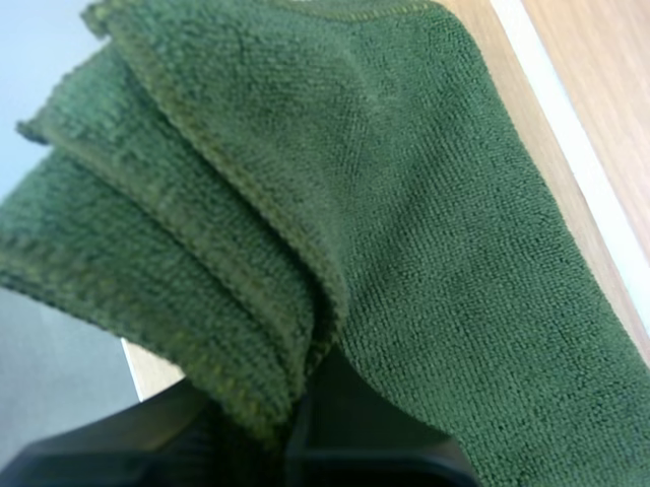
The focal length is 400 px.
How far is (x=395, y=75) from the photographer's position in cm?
15.9

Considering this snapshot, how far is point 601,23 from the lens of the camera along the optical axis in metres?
0.17

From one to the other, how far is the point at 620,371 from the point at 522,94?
0.12m

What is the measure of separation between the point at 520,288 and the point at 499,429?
0.06 metres

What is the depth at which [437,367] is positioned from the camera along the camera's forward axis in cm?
15.4

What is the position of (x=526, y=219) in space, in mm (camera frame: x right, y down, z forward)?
(82, -9, 166)

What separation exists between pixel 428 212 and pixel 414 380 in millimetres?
67

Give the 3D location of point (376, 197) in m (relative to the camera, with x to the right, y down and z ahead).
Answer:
(0.017, -0.017, 0.153)

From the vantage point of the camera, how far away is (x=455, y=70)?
0.552ft

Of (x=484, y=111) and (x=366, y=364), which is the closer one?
(x=366, y=364)

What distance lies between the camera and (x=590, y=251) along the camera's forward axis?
167 mm

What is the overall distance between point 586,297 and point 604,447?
2.28 inches

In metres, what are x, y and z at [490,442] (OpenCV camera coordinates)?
(0.060, 0.077, 0.149)

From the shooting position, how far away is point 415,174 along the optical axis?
16.1 cm

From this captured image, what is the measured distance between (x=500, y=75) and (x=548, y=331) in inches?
4.46

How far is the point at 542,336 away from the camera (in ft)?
0.52

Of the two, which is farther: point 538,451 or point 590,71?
point 590,71

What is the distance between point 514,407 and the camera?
0.15 metres

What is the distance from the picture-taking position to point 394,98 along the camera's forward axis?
0.16 meters

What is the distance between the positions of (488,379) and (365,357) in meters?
0.05

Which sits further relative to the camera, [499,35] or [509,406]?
[499,35]
